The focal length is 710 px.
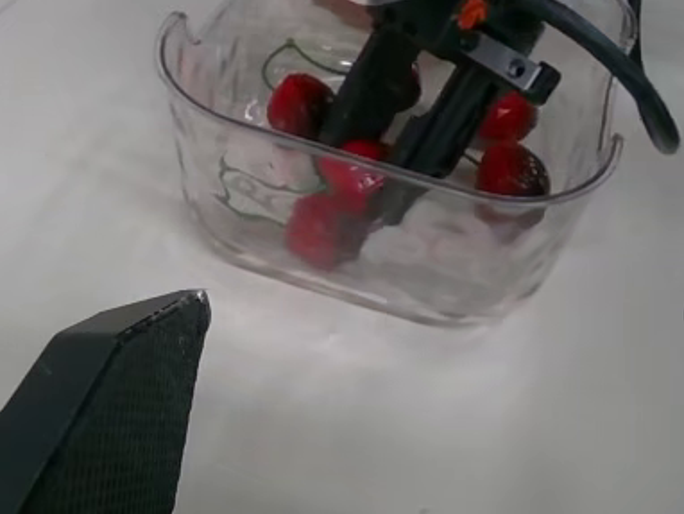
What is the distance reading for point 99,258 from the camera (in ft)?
0.86

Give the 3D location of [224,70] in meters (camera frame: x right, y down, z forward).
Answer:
(-0.050, -0.081, 0.310)

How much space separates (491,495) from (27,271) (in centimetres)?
17.7

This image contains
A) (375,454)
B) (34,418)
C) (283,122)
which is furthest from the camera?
(283,122)

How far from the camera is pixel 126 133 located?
30.4cm

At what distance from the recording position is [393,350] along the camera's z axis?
0.25 m

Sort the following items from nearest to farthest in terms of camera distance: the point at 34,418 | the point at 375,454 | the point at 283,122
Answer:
the point at 34,418 < the point at 375,454 < the point at 283,122

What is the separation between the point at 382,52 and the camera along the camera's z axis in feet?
0.85

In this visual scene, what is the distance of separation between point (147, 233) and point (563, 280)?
0.16 meters

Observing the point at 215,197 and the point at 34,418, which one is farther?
the point at 215,197

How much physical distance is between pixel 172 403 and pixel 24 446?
0.087 feet

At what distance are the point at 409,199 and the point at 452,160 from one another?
42 millimetres

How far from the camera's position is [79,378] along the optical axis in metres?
0.07

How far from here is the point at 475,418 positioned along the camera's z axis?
233 mm

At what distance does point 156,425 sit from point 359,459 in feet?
0.48

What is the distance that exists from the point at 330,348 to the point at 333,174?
6.4cm

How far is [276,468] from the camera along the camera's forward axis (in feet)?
0.71

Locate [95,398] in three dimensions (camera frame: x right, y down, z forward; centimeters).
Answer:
(-2.3, 1.3, 6.8)

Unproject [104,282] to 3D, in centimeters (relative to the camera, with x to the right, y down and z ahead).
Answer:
(-8.4, 0.9, 25.7)

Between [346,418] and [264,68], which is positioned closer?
[346,418]

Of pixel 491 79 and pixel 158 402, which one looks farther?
pixel 491 79

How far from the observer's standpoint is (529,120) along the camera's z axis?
0.958 feet

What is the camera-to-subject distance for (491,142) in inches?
11.26
